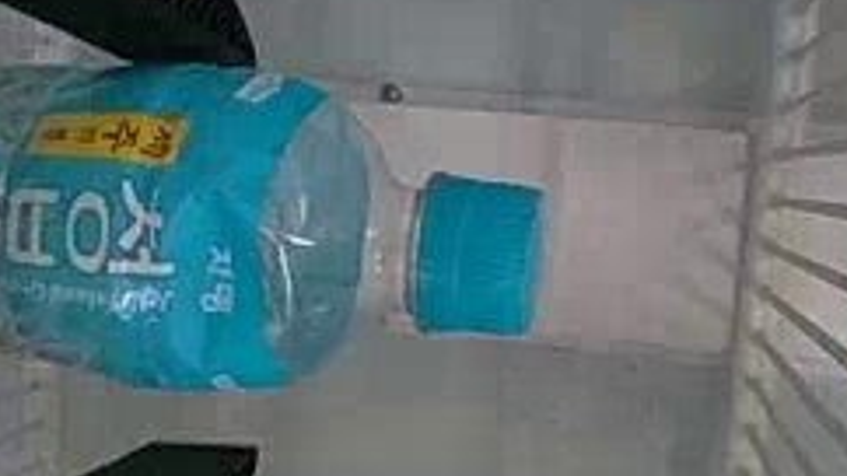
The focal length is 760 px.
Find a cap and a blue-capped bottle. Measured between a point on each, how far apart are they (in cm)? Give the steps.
Cap: pixel (477, 267), depth ≈ 14.0 cm
Blue-capped bottle: pixel (159, 229), depth ≈ 13.5 cm
Gap in the image plane ≈ 5.7 cm
Depth gap = 14.0 - 13.5 = 0.5 cm
Distance = sqrt(gap in the image plane^2 + depth gap^2) = sqrt(5.7^2 + 0.5^2) = 5.7 cm
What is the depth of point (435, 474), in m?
0.326
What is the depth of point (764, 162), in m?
0.279
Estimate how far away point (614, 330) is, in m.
0.299
